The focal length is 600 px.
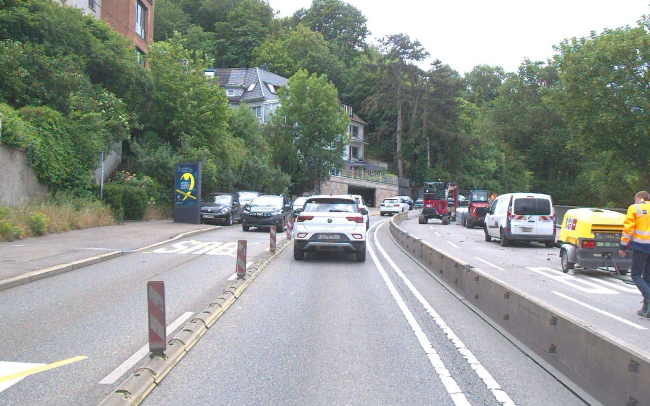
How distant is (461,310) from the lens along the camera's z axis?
27.5 feet

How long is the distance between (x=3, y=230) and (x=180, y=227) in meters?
9.36

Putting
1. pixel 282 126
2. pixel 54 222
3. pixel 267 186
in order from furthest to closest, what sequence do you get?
pixel 282 126
pixel 267 186
pixel 54 222

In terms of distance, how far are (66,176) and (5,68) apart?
14.6 feet

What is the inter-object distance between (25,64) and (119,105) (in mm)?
4785

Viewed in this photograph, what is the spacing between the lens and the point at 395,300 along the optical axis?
9125mm

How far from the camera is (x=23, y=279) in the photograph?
9.69 m

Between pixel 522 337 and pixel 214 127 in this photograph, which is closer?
pixel 522 337

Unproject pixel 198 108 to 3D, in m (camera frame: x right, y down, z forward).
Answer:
(-6.97, -4.98, 33.23)

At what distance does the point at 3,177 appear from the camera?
1894 centimetres

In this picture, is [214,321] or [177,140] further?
[177,140]

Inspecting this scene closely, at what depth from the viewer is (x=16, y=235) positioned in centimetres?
1572

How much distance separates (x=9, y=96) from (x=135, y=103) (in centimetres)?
897

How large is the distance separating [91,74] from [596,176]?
24252mm

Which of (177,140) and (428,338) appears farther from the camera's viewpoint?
(177,140)

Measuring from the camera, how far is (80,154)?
939 inches

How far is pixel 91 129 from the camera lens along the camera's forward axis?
1020 inches

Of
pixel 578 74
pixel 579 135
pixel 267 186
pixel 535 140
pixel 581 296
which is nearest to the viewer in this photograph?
pixel 581 296

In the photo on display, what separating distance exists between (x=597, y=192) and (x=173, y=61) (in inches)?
924

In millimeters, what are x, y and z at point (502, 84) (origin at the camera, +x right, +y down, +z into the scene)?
(17658, -11235, 59439)

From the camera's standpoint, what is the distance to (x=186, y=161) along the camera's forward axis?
99.1 ft

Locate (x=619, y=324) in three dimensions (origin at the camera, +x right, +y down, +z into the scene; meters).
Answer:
(3.76, 1.48, 7.68)

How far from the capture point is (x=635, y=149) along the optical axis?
2475cm
